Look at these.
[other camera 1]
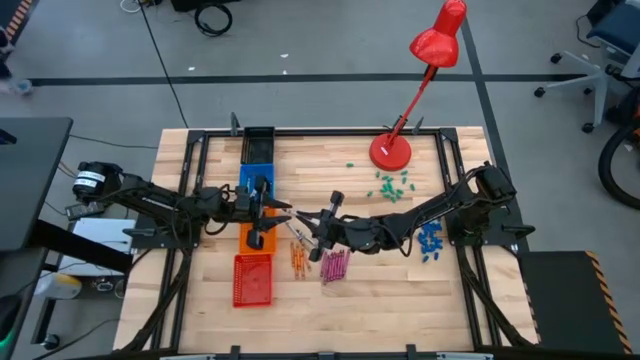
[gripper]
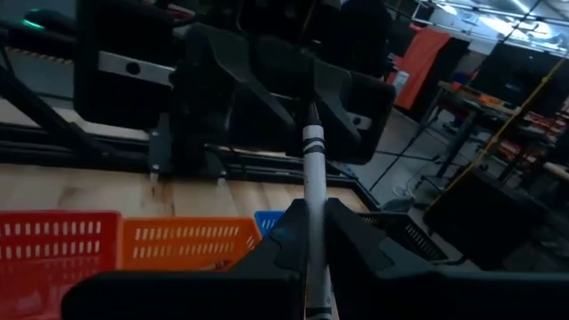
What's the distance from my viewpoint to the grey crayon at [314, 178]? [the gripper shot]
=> ~10.7 centimetres
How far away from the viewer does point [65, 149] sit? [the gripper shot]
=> ~41.7 centimetres
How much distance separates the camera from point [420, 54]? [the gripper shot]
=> ~450.9 centimetres
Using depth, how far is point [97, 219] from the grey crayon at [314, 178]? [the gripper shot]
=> ~28.6 centimetres
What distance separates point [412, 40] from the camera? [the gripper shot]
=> ~437.4 centimetres
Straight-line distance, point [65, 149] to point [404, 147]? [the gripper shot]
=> ~385.2 centimetres
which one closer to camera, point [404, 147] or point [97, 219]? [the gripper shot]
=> point [97, 219]
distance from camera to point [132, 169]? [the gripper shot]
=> ~44.8 centimetres
